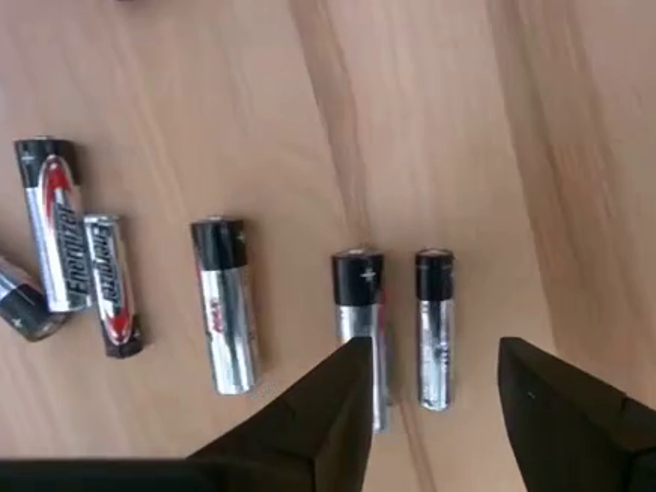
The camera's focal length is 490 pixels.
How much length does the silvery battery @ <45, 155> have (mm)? Somewhere around 49 mm.
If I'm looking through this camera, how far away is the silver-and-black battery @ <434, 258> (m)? Maybe 0.127 m.
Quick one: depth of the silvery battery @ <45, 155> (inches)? 5.2 in, roughly.
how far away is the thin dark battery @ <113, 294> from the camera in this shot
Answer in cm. Maybe 14.2 cm.
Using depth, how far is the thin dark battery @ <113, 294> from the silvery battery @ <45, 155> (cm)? Best guess: 4.2 cm.
